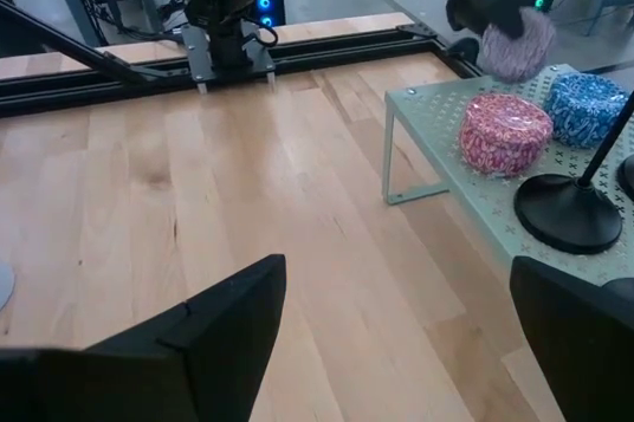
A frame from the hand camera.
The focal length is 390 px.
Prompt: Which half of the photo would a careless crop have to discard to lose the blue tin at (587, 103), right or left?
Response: Right

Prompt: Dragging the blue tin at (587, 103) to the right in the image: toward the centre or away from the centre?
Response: Away from the centre

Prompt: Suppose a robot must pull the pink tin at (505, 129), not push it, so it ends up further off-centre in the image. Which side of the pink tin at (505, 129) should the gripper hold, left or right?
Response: Right

